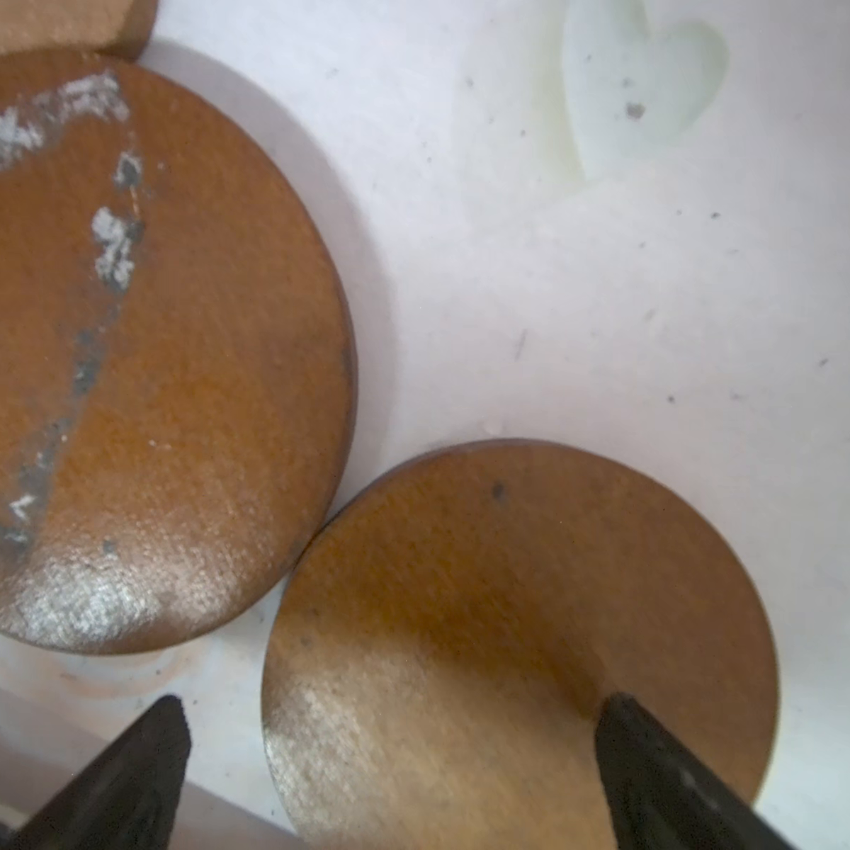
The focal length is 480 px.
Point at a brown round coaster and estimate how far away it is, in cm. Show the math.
Location: (516, 582)
Edge pixels: (270, 645), (772, 643)
Size in pixels = sqrt((772 - 270)**2 + (645 - 643)**2) = 502 px
True size ~ 10.5 cm
Depth = focal length * true size / size in pixels = 480 * 10.5 / 502 = 10.0 cm
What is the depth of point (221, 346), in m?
0.093
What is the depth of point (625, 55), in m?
0.093
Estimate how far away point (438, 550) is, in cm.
9.8
